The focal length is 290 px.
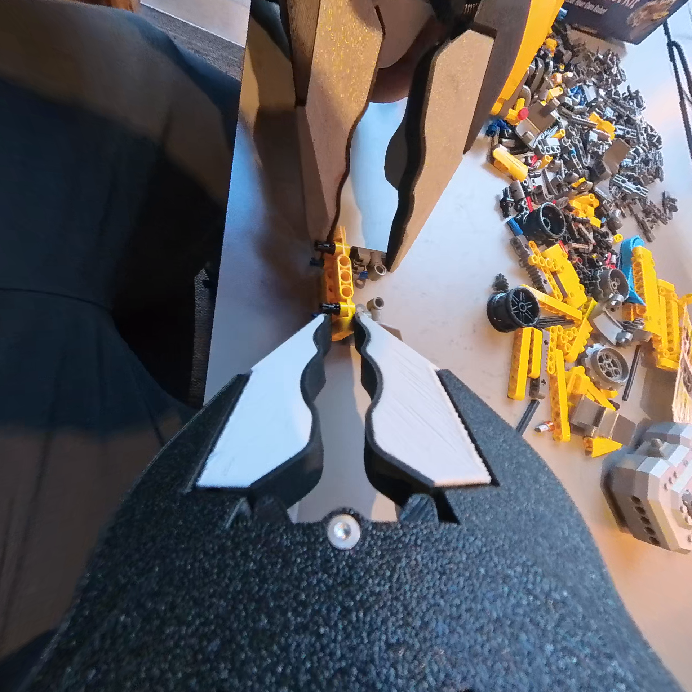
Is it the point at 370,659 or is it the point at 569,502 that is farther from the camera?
the point at 569,502

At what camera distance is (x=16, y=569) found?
0.170 metres

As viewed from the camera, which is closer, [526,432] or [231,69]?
[526,432]

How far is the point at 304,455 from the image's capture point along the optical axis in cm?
6.9

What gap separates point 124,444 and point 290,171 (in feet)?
0.739

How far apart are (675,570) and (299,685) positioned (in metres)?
0.386

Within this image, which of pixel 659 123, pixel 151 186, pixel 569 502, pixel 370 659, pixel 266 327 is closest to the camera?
pixel 370 659

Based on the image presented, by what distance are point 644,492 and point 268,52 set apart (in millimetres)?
397

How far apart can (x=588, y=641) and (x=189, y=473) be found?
74 millimetres

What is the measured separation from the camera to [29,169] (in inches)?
7.65

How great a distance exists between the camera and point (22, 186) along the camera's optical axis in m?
0.191

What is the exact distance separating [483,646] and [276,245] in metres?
0.174

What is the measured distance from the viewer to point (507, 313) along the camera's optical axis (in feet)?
0.672

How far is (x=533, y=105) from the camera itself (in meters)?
0.258

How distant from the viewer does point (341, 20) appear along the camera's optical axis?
4.14 inches

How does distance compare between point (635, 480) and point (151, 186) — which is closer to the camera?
point (635, 480)

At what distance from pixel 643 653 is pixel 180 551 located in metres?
0.074

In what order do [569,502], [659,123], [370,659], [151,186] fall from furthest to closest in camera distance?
1. [659,123]
2. [151,186]
3. [569,502]
4. [370,659]

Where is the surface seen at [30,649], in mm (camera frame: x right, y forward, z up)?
(-184, 170, -177)

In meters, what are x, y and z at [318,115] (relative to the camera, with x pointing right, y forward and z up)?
(-0.011, 0.117, 0.093)

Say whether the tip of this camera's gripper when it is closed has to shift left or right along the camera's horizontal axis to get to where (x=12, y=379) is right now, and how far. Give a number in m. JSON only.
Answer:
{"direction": "left", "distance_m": 0.208}

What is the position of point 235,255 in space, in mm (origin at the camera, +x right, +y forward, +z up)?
(-61, 161, 50)

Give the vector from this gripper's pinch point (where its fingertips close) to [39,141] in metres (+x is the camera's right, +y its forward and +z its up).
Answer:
(-0.209, 0.046, 0.126)

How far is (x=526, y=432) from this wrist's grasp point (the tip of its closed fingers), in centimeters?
16.6

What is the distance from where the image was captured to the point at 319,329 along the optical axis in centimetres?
12.0

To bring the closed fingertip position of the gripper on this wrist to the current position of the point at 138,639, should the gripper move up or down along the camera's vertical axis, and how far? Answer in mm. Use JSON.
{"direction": "down", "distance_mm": 54}

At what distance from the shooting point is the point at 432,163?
137 mm
